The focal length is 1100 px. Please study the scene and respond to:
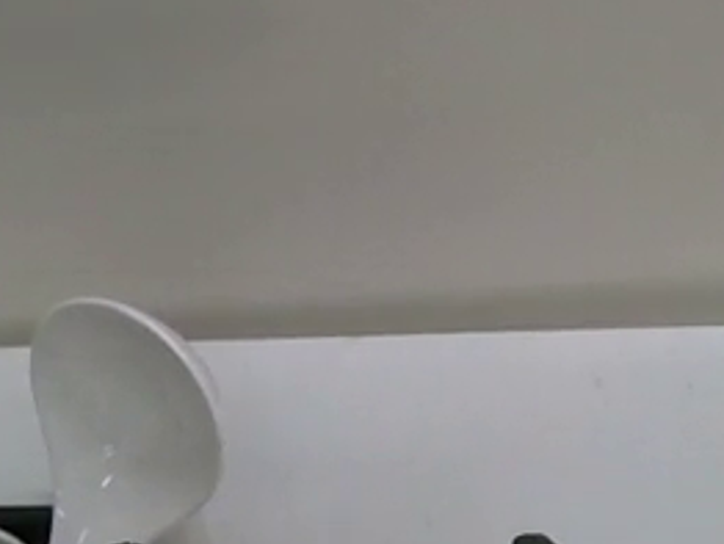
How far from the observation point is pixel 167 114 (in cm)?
46.7

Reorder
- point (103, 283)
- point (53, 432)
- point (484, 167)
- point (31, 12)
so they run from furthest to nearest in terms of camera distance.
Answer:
1. point (103, 283)
2. point (484, 167)
3. point (31, 12)
4. point (53, 432)

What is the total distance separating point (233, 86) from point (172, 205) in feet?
0.238

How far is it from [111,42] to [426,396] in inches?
8.30

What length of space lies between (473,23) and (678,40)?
8.1cm

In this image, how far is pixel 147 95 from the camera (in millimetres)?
459

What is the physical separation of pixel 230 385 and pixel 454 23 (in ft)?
0.670

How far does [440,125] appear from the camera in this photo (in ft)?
1.547

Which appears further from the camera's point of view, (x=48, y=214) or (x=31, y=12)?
(x=48, y=214)

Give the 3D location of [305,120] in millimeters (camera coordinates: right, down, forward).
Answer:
(-24, -62, 469)

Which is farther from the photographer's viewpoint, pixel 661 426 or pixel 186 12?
pixel 661 426

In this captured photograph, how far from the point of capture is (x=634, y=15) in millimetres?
434

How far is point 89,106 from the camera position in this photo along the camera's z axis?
463 millimetres

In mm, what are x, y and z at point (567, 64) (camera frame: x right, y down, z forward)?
(82, -82, 450)

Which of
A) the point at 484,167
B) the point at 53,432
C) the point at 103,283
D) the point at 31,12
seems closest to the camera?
the point at 53,432

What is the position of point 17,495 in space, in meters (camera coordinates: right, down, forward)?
(-0.158, 0.102, 0.491)

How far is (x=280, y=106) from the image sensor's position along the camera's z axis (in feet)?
1.522

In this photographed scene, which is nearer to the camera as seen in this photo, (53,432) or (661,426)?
(53,432)

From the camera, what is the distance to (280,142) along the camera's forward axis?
1.565 feet

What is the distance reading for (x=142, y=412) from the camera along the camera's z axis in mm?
294

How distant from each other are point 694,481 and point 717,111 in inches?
6.27

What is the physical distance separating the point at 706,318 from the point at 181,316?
0.267 m

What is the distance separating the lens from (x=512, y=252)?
0.526 meters
